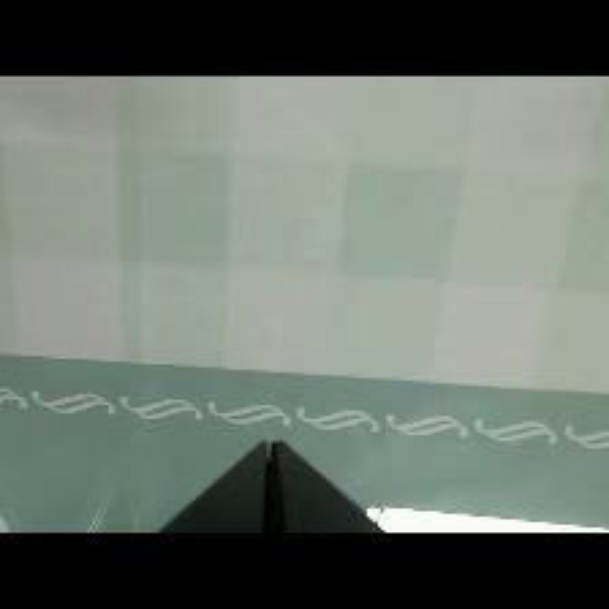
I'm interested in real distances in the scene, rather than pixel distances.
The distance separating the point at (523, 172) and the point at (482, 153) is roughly two centimetres.
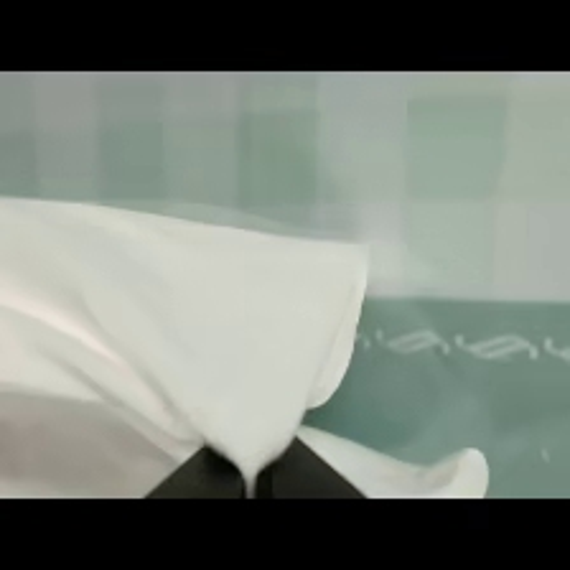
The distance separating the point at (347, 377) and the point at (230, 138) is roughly fourteen centimetres.
